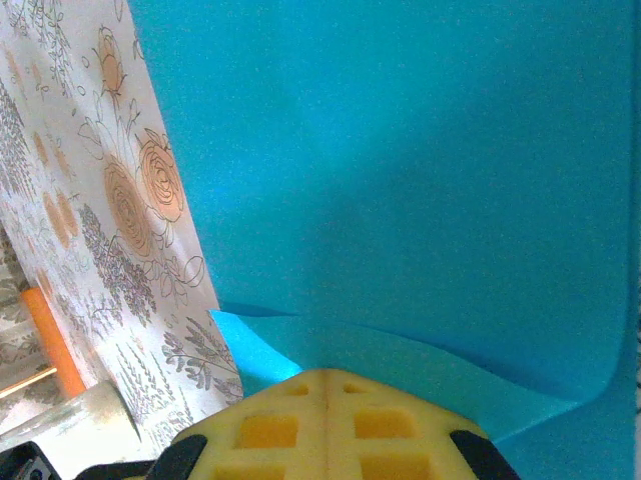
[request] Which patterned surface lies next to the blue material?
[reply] A white surface with a floral and leaf pattern lies next to the blue material.
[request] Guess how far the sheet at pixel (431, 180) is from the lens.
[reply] Close to 5.9 cm.
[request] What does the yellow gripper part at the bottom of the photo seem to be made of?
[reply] The yellow part appears to be made of molded plastic or a rubber-like material.
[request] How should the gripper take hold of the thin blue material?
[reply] Pinch the loose edge gently.
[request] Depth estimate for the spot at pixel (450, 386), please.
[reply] The spot at pixel (450, 386) sits about 6.8 cm away.
